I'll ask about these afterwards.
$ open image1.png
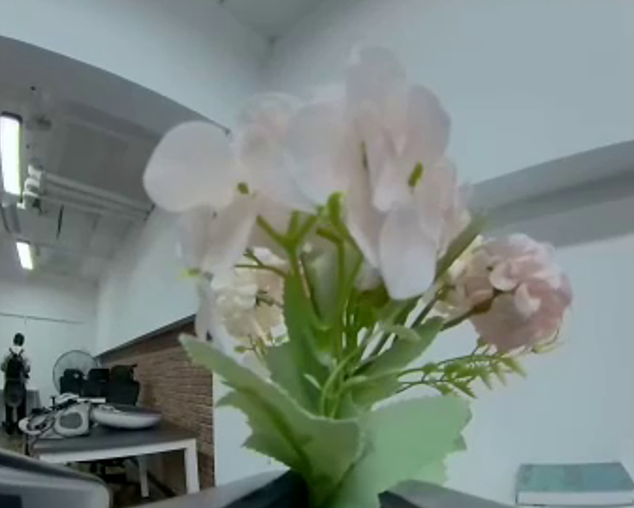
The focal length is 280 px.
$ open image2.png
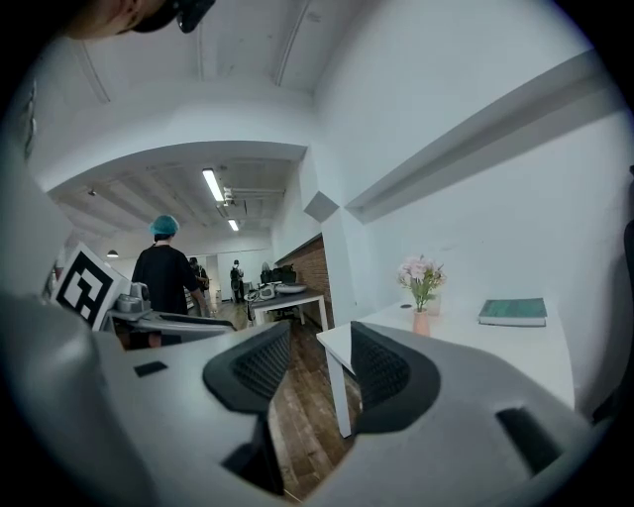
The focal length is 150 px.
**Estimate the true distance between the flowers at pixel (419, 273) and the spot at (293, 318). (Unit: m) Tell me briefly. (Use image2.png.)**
Close to 2.87 meters.

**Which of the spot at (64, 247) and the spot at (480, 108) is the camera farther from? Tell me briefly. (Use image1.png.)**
the spot at (64, 247)

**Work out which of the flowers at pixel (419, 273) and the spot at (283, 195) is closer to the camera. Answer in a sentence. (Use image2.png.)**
The flowers at pixel (419, 273) are the nearer one.

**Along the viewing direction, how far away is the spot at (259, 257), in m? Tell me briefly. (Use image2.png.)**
Maybe 5.30 meters.

